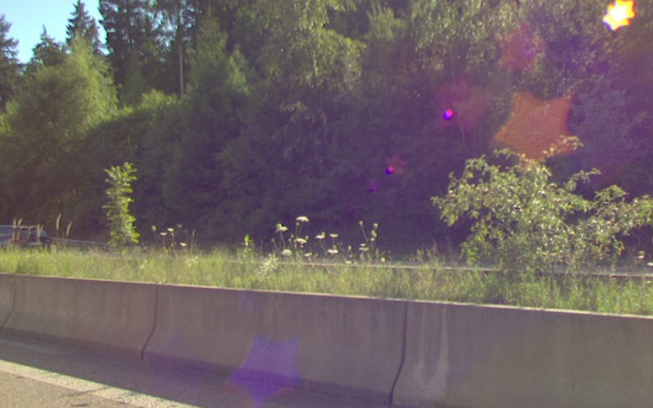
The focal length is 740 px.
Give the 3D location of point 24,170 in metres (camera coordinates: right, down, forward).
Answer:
(-22.48, -2.40, 54.53)

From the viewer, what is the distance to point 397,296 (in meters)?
6.23

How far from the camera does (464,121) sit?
104ft

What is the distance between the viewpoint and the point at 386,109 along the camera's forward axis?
110 feet

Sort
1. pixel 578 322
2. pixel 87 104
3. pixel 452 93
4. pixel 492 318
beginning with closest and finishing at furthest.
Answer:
pixel 578 322 < pixel 492 318 < pixel 452 93 < pixel 87 104

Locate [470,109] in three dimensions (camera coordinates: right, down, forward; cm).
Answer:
(565, -362, 2909)

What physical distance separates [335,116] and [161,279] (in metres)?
30.4

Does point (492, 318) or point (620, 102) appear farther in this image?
point (620, 102)

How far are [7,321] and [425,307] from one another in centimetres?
707

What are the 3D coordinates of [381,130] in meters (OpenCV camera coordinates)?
(2.34, -3.08, 31.88)

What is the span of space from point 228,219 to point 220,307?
33456 millimetres

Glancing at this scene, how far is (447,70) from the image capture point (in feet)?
99.7

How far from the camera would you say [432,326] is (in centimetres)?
591

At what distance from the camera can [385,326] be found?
6.26 m

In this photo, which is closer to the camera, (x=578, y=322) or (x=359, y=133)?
(x=578, y=322)

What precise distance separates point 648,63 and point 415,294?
22.2 m

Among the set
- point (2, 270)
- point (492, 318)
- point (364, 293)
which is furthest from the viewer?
point (2, 270)

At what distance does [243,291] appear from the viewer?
24.5ft

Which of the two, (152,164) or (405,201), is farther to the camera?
(152,164)

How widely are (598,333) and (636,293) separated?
89 cm

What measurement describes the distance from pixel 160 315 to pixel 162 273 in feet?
3.37

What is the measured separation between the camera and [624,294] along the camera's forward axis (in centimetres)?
583

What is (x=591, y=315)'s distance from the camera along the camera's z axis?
5115mm
